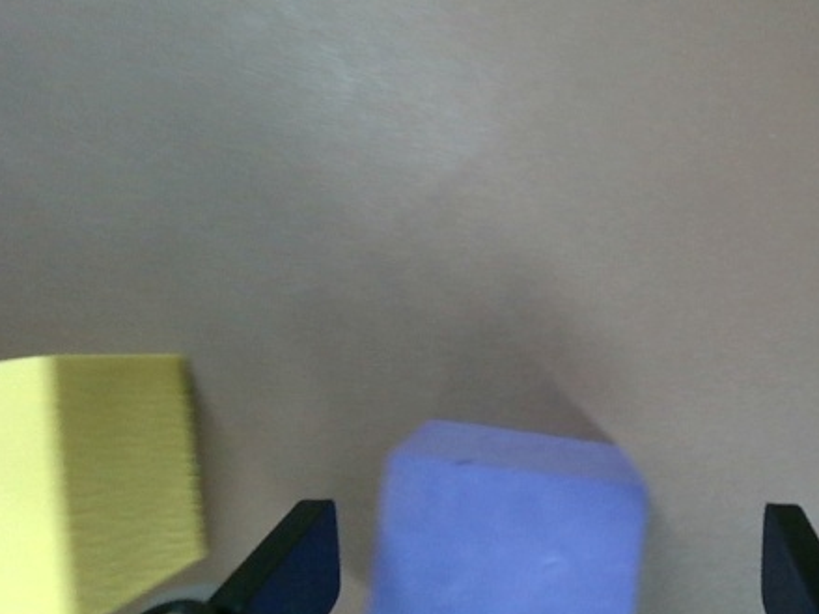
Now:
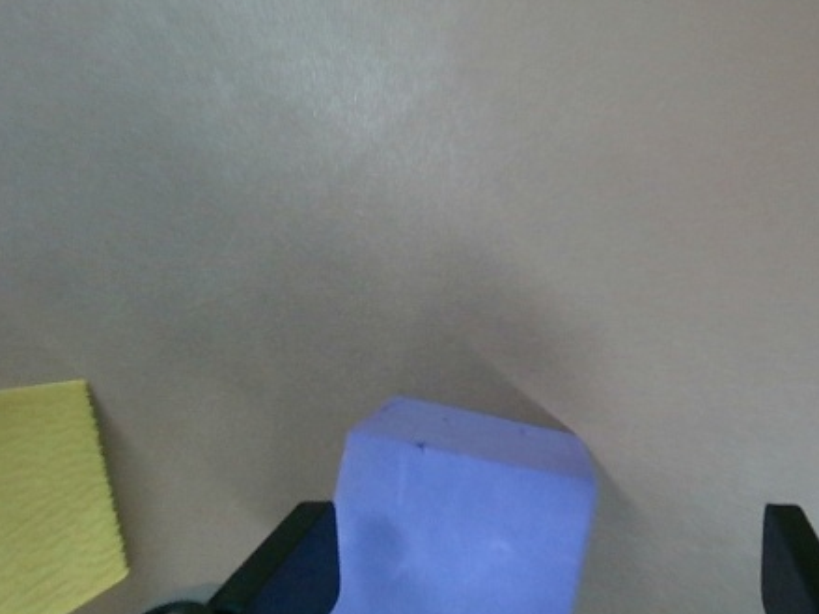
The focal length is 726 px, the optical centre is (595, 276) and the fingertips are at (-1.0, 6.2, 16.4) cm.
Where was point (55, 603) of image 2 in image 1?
[141, 574]
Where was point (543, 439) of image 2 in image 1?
[587, 452]
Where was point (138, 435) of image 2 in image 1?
[227, 417]
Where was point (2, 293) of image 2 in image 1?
[115, 263]
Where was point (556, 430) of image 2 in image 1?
[600, 443]
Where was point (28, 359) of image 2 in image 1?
[136, 327]
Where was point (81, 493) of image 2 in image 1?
[169, 467]
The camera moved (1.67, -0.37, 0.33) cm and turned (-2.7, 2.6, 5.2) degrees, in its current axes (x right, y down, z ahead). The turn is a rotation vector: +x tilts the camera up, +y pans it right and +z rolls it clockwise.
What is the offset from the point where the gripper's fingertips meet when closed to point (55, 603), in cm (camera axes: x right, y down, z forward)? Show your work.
Match in image 1: (141, 574)
Lens distortion: small
Corrected for the turn = (141, 574) rotated by (2.7, -2.6, -5.2) degrees = (131, 584)
Shift in x = 131 - 55 = 76 px
Pixels from centre = 131 - 595 = -464 px
Depth = (focal length * move right - pixels from centre * move ahead) / shift = (726 * 1.67 - (-464) * 0.33) / 76 = (1212.42 - (-153.12)) / 76 = 1365.54 / 76 = 18.0 cm
Right of the camera: about -13.6 cm
Down from the camera: about 8.2 cm
Offset = (right, down, depth) - fingertips = (-13.6, 8.2, 18.0) - (-1.0, 6.2, 16.4) = (-12.6, 2.0, 1.6) cm
Between the fingers? no
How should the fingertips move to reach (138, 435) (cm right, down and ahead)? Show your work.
Match in image 1: (227, 417)
Lens distortion: small
Corrected for the turn = (227, 417) rotated by (2.7, -2.6, -5.2) degrees = (201, 419)
Shift in x = 201 - 138 = 63 px
Pixels from centre = 201 - 595 = -394 px
Depth = (focal length * move right - pixels from centre * move ahead) / shift = (726 * 1.67 - (-394) * 0.33) / 63 = (1212.42 - (-130.02)) / 63 = 1342.44 / 63 = 21.3 cm
Right of the camera: about -13.6 cm
Down from the camera: about 4.7 cm
Offset = (right, down, depth) - fingertips = (-13.6, 4.7, 21.3) - (-1.0, 6.2, 16.4) = (-12.6, -1.5, 4.9) cm
Between the fingers? no
